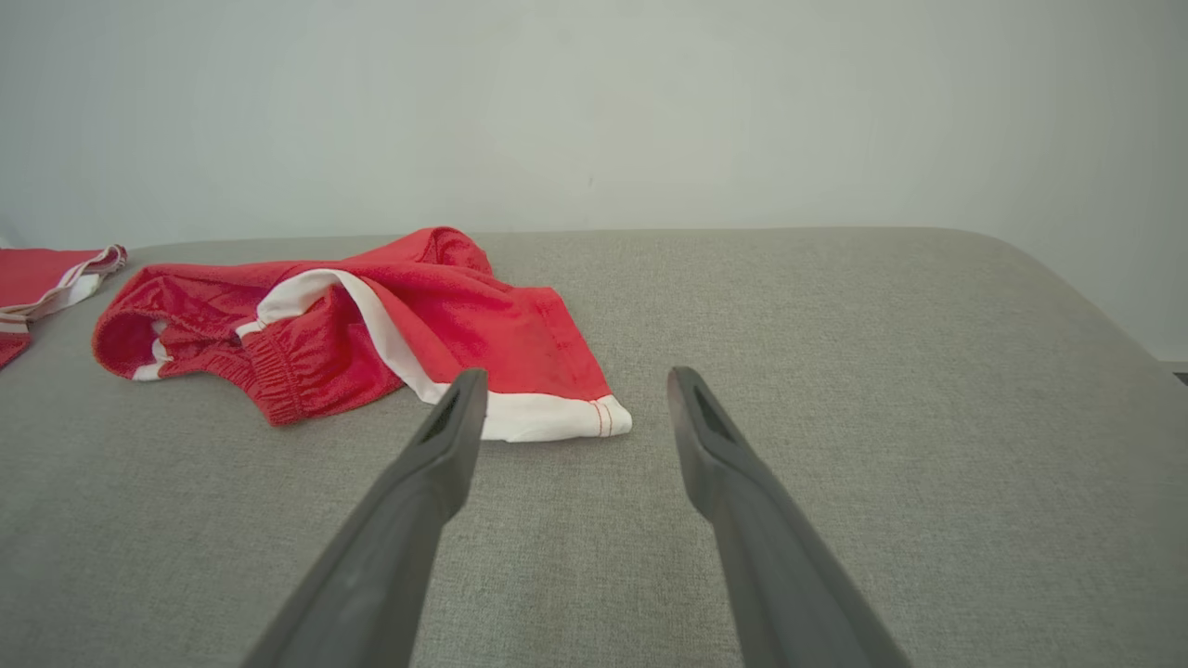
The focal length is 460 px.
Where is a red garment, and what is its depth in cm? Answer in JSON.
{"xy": [319, 332], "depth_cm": 25.3}
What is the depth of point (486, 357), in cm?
25.4
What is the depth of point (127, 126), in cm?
59.4
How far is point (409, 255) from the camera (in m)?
0.321
